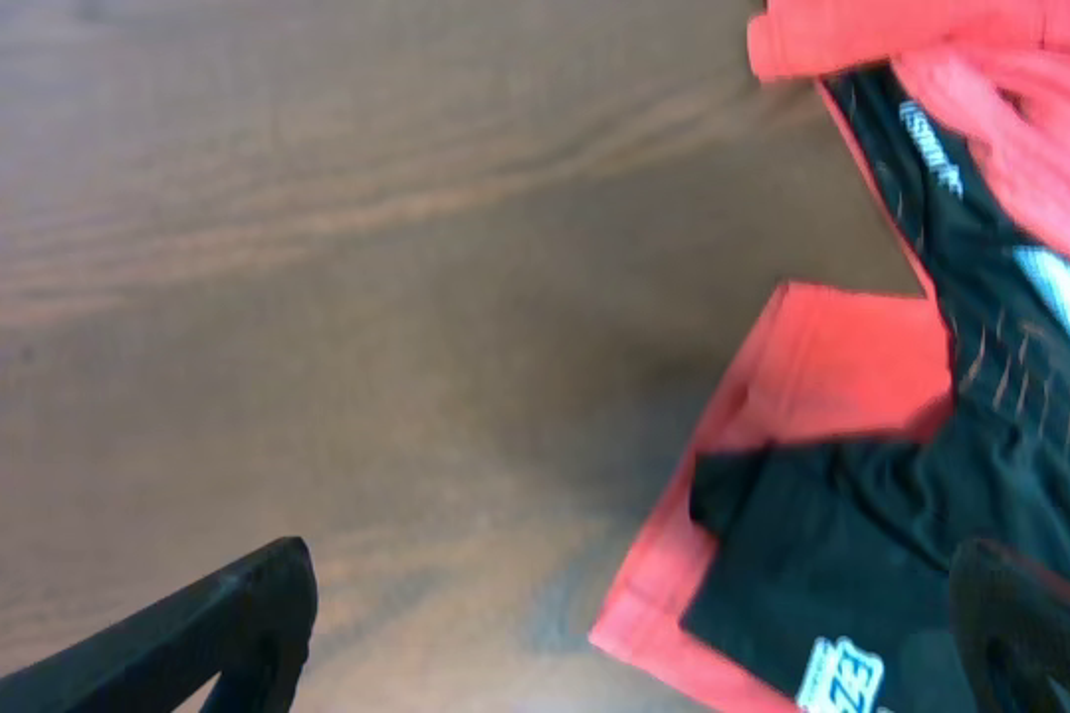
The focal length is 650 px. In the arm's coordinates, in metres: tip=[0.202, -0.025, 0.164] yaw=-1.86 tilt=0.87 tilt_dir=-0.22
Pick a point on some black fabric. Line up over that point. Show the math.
Black fabric: at (1053, 472)
Going straight down, the gripper lands at: (661, 630)
Error right in the image ≈ 0.156 m
Error up in the image ≈ 0.057 m
Image right, in the arm's axes = (cos(yaw), sin(yaw)) = (cos(-1.86), sin(-1.86)) = (-0.285, -0.958)
Image up, in the arm's axes = (-sin(yaw), cos(yaw)) = (0.958, -0.285)
Move = error right × image right + error up × image up = 0.156 × (-0.285, -0.958) + 0.057 × (0.958, -0.285) = (0.010, -0.166) m
Target = tip + move = (0.202, -0.025) + (0.010, -0.166) = (0.212, -0.191) m
Distance to move = √(0.010² + (-0.166)²) = 0.166 m
Lined up already (within 0.02 m)? 0.166 ≥ 0.02, so no
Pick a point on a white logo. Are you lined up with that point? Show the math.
White logo: at (916, 121)
Going straight down, the gripper lands at: (661, 630)
Error right in the image ≈ 0.130 m
Error up in the image ≈ 0.227 m
Image right, in the arm's axes = (cos(yaw), sin(yaw)) = (cos(-1.86), sin(-1.86)) = (-0.285, -0.958)
Image up, in the arm's axes = (-sin(yaw), cos(yaw)) = (0.958, -0.285)
Move = error right × image right + error up × image up = 0.130 × (-0.285, -0.958) + 0.227 × (0.958, -0.285) = (0.180, -0.189) m
Target = tip + move = (0.202, -0.025) + (0.180, -0.189) = (0.382, -0.214) m
Distance to move = √(0.180² + (-0.189)²) = 0.261 m
Lined up (within 0.02 m)? 0.261 ≥ 0.02, so no
